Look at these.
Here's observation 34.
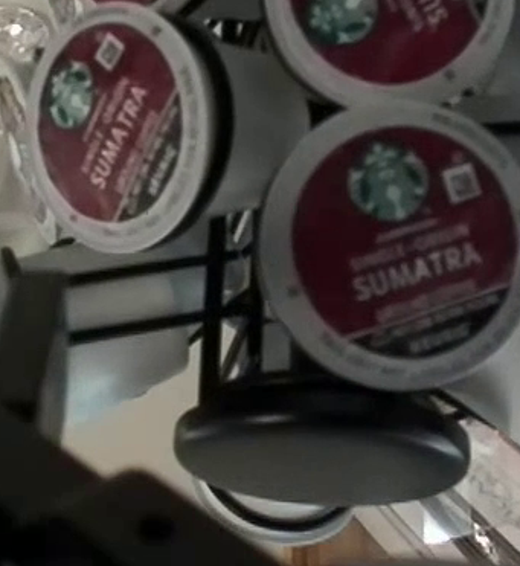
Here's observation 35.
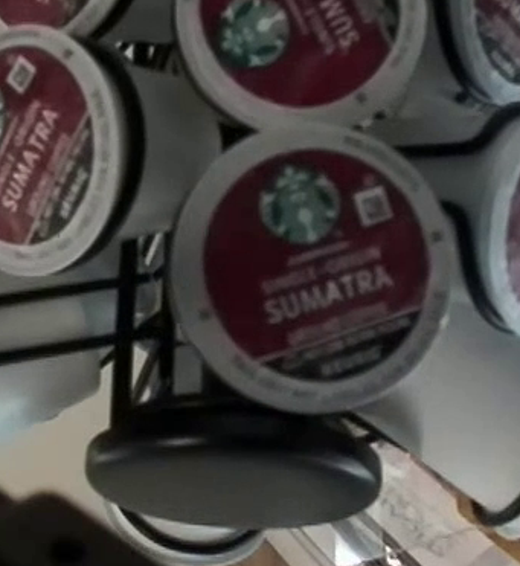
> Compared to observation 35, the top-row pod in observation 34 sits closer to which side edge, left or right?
right
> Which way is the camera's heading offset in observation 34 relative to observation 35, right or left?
left
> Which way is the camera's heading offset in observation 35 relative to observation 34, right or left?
right
